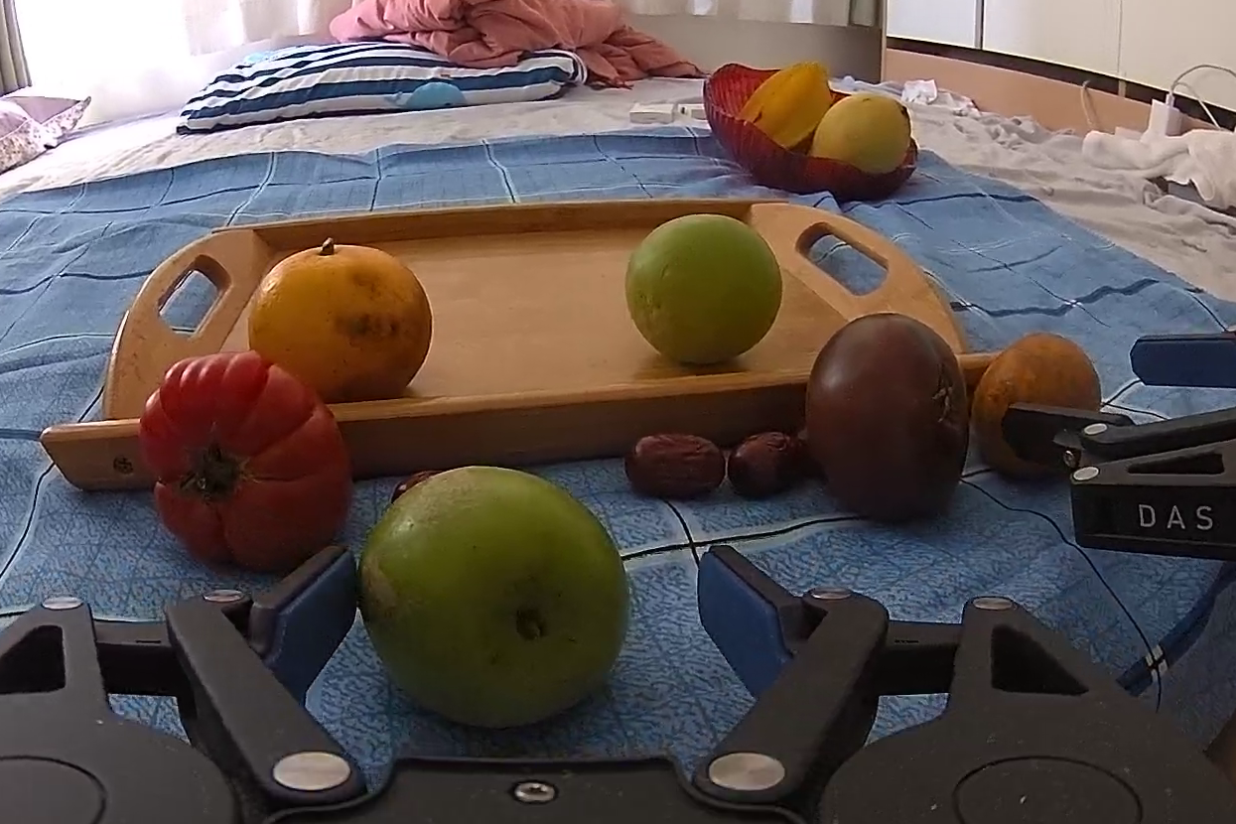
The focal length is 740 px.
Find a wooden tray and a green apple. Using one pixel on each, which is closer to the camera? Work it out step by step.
Wooden tray: pixel (538, 309), depth ≈ 34.7 cm
Green apple: pixel (704, 289), depth ≈ 26.8 cm
Compare the depths: 26.8 < 34.7
Closer: green apple
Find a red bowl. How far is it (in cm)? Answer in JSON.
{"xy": [747, 145], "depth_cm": 60.7}
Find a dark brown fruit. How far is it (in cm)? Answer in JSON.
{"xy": [886, 413], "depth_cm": 19.4}
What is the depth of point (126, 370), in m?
0.252
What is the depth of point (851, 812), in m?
0.051
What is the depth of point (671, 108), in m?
1.035
